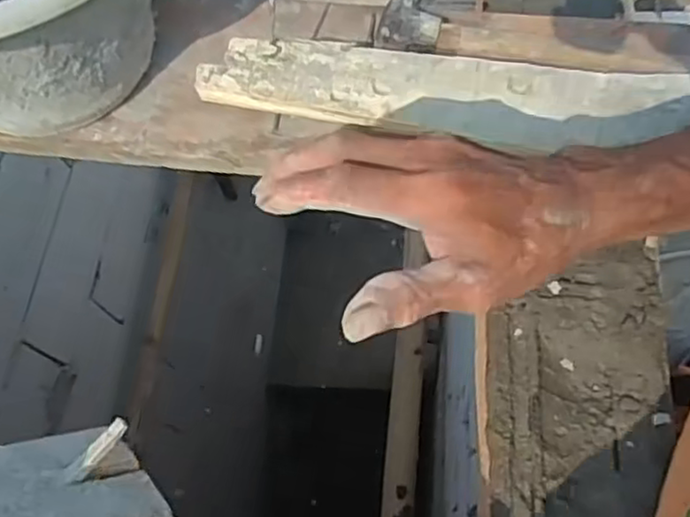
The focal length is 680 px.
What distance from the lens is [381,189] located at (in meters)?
0.282

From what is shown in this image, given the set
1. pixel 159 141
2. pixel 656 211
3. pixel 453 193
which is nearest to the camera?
pixel 453 193

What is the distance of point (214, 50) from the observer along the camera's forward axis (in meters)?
0.570

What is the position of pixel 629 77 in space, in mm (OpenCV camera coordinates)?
(203, -129, 470)

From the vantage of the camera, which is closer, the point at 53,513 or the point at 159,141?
the point at 53,513

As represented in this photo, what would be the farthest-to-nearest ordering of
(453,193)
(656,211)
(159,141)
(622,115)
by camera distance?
(159,141)
(622,115)
(656,211)
(453,193)

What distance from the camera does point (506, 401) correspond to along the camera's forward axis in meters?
0.456

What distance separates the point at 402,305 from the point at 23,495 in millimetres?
184

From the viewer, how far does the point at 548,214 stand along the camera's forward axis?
0.293 meters

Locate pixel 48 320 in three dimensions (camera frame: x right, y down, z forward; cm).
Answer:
(-69.1, 13.9, 161.6)

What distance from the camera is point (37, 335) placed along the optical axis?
5.259 feet

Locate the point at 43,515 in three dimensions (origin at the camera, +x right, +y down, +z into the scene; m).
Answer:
(-0.126, 0.108, 0.295)

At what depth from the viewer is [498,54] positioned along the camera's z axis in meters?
0.510

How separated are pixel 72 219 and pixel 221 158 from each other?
1223 millimetres

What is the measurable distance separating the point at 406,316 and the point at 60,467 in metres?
0.177

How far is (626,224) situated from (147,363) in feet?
5.563

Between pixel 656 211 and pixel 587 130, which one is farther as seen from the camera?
pixel 587 130

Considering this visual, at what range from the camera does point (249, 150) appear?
20.60 inches

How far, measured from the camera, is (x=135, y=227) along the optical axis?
1.729 meters

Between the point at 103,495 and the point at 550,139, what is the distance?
1.152 feet

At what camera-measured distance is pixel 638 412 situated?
445 millimetres

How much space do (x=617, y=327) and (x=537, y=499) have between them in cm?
12.8
